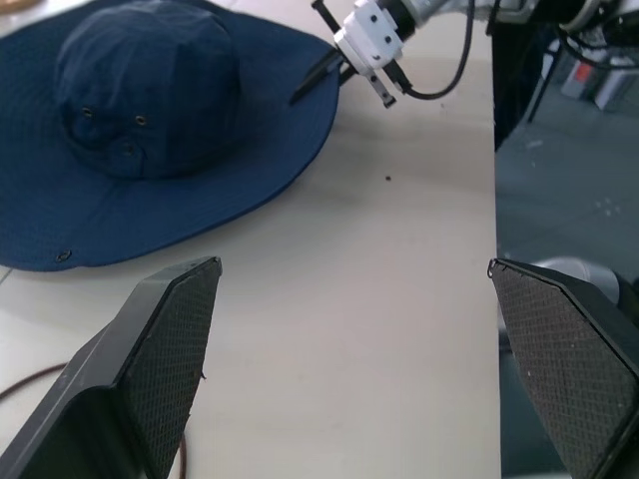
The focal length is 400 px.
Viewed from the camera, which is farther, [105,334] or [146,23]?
[146,23]

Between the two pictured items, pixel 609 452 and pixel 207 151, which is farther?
pixel 207 151

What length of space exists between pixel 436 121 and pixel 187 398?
1.191 feet

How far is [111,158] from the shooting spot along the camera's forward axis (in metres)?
0.277

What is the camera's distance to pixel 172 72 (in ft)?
0.825

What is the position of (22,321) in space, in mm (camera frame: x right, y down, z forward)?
(-192, 52, 252)

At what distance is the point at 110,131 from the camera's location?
10.33 inches

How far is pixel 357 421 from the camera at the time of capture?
0.224 m

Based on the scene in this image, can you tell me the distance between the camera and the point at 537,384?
0.081 metres

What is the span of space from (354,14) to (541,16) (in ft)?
0.616

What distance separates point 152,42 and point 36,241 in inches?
5.95

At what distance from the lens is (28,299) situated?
25.6 centimetres

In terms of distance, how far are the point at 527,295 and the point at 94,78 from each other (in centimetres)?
27.4

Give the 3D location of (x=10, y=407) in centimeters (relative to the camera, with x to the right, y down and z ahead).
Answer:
(-18.3, 9.9, 23.0)

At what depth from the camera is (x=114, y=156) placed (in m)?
0.275

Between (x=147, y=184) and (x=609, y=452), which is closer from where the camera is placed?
(x=609, y=452)

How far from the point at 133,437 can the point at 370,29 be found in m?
0.317

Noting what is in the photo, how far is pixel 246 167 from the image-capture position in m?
0.300

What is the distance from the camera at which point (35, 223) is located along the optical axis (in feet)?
0.864

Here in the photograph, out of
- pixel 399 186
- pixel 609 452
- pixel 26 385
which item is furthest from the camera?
pixel 399 186

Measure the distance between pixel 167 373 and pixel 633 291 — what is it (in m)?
0.450

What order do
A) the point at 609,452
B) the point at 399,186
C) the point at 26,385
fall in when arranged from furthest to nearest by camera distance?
the point at 399,186
the point at 26,385
the point at 609,452

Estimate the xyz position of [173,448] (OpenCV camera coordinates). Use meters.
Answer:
(-0.027, 0.039, 0.073)
